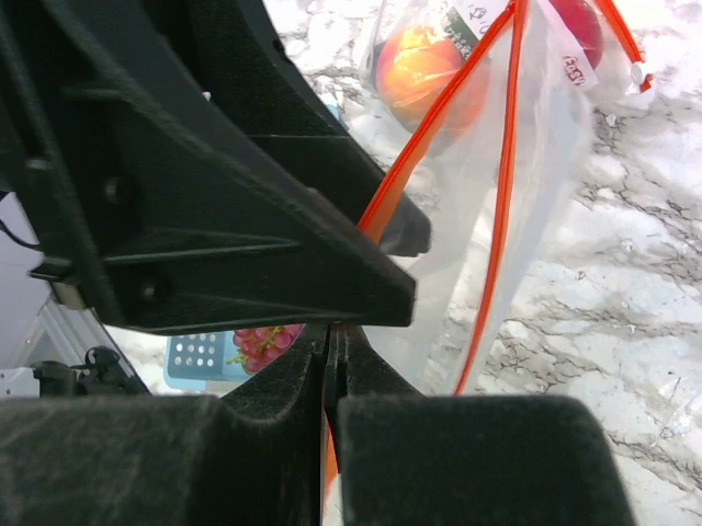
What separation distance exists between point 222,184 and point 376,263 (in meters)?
0.042

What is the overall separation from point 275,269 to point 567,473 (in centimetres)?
9.2

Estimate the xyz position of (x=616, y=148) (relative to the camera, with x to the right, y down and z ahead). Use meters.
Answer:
(0.242, -0.107, 0.391)

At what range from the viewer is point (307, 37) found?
61.5cm

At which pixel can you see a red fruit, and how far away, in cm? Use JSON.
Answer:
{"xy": [578, 27], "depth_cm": 31.5}

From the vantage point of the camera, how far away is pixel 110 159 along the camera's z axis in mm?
102

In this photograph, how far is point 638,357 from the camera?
1.136 ft

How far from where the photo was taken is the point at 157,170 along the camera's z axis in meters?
0.105

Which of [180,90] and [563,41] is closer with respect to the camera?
[180,90]

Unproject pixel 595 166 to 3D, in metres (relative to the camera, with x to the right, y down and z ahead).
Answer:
(0.224, -0.092, 0.396)

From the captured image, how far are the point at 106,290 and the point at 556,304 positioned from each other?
368 millimetres

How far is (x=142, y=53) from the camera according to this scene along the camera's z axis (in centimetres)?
8.8

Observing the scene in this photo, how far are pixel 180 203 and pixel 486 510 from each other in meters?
0.101

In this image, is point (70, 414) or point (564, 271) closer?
point (70, 414)

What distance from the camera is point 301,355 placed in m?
0.101

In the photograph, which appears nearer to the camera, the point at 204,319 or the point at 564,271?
the point at 204,319

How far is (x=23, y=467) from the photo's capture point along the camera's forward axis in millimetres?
31

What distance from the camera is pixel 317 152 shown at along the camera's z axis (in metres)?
0.140
